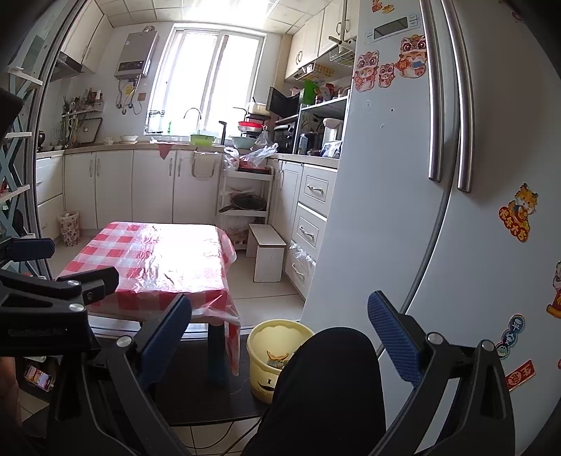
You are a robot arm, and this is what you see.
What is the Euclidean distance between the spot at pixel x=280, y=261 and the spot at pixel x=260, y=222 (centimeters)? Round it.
47 centimeters
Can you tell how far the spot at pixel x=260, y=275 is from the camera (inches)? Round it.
52 inches
